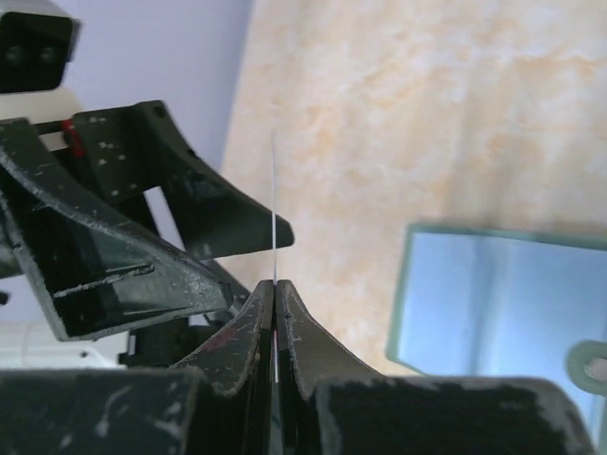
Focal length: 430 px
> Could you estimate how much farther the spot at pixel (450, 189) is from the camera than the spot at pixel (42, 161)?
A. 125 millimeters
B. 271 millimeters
A.
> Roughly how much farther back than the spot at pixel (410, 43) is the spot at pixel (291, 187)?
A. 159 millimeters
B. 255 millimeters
A.
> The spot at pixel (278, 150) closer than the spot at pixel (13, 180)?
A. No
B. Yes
A.
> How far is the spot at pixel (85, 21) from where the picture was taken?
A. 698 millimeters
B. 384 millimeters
A.
